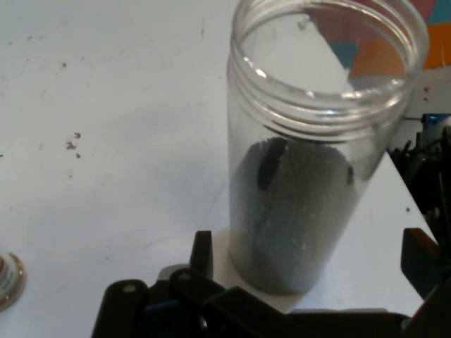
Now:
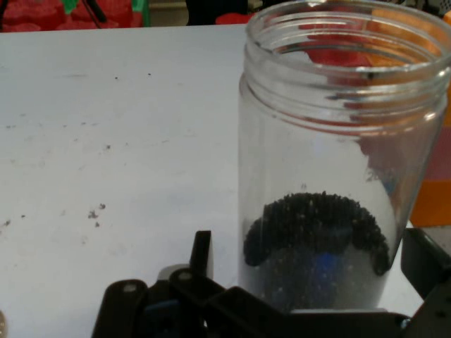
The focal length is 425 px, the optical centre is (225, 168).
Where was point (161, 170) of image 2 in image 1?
[127, 87]
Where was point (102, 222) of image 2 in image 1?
[82, 152]
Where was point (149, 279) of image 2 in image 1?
[140, 204]
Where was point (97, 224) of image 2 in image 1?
[78, 156]
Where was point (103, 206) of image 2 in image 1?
[78, 135]
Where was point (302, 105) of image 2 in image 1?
[293, 120]
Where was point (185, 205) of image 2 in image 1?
[159, 126]
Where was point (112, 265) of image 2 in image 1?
[103, 195]
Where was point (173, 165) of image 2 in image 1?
[137, 81]
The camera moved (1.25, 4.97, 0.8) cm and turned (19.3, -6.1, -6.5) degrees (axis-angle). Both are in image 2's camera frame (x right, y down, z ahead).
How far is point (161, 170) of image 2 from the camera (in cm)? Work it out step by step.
Match in image 1: (127, 87)
Lens distortion: small
Corrected for the turn = (127, 87) rotated by (-19.3, 6.1, 6.5) degrees = (176, 224)
Disparity in y = 224 − 170 = 54 px
Pixels from centre = 224 − 168 = 56 px
Depth = (focal length × move down − pixels from centre × move ahead) / disparity = (425 × 4.97 − 56 × 0.8) / 54 = (2112.25 − 44.8) / 54 = 2067.45 / 54 = 38.3 cm
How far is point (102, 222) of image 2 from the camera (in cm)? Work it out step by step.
Match in image 1: (82, 152)
Lens distortion: small
Corrected for the turn = (82, 152) rotated by (-19.3, 6.1, 6.5) degrees = (121, 283)
Disparity in y = 283 − 222 = 61 px
Pixels from centre = 283 − 168 = 115 px
Depth = (focal length × move down − pixels from centre × move ahead) / disparity = (425 × 4.97 − 115 × 0.8) / 61 = (2112.25 − 92) / 61 = 2020.25 / 61 = 33.1 cm
